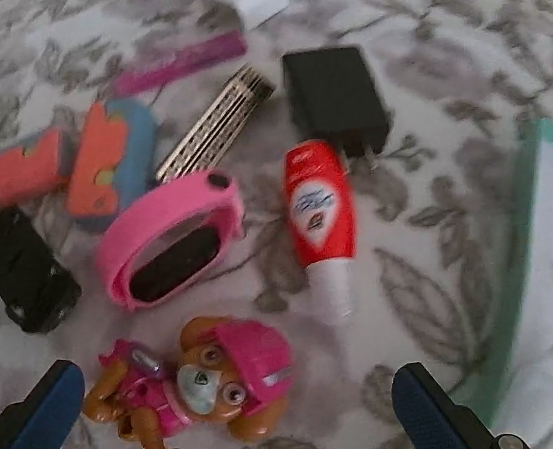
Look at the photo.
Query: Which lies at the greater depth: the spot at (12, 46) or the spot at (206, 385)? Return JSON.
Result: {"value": "spot at (12, 46)"}
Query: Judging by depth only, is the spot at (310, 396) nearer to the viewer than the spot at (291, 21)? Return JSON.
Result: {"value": true}
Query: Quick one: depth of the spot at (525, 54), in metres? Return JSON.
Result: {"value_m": 0.215}
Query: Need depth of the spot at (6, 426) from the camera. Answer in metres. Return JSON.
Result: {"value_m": 0.061}
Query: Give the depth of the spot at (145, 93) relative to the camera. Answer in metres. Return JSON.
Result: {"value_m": 0.210}
